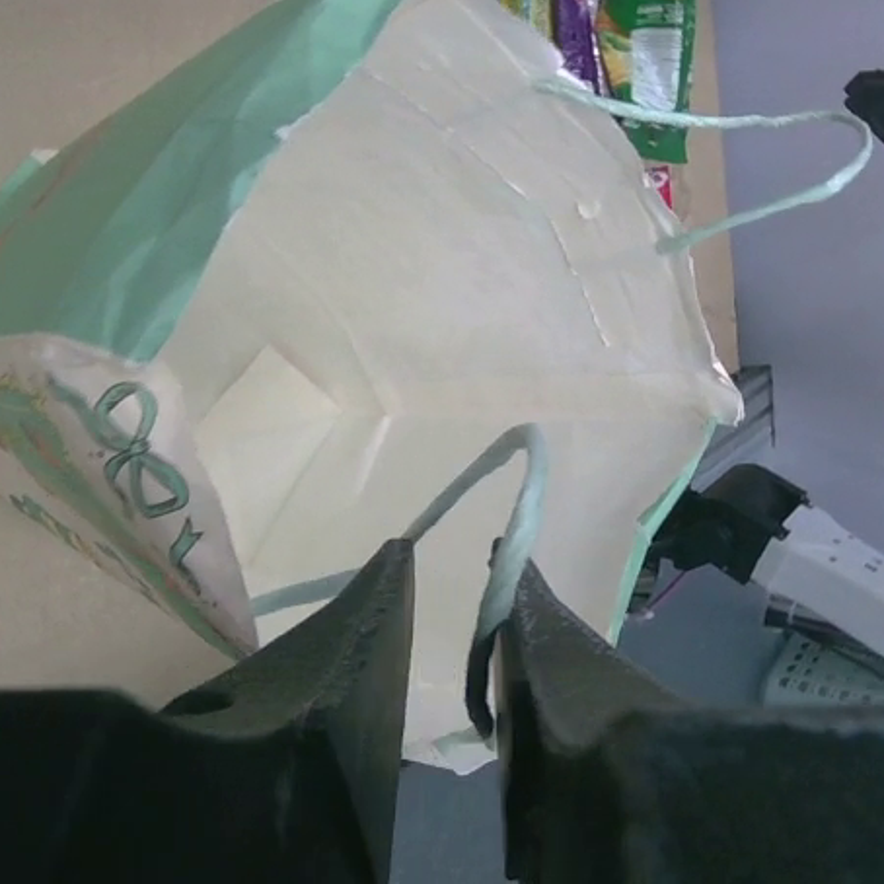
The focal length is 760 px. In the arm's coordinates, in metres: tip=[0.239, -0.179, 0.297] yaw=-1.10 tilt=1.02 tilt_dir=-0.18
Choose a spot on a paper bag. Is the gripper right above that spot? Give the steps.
Paper bag: at (226, 333)
Going straight down, the gripper lands at: (34, 437)
Offset right in the image ~ 0.095 m
Offset up in the image ~ 0.050 m
Image right, in the arm's axes = (cos(yaw), sin(yaw)) = (cos(-1.10), sin(-1.10)) = (0.454, -0.891)
Image up, in the arm's axes = (-sin(yaw), cos(yaw)) = (0.891, 0.454)
Move = offset right * image right + offset up * image up = 0.095 * (0.454, -0.891) + 0.050 * (0.891, 0.454) = (0.088, -0.062) m
Target = tip + move = (0.239, -0.179) + (0.088, -0.062) = (0.327, -0.241) m
Distance to move = sqrt(0.088**2 + (-0.062)**2) = 0.108 m
Lined up (within 0.02 m)? 0.108 >= 0.02, so no
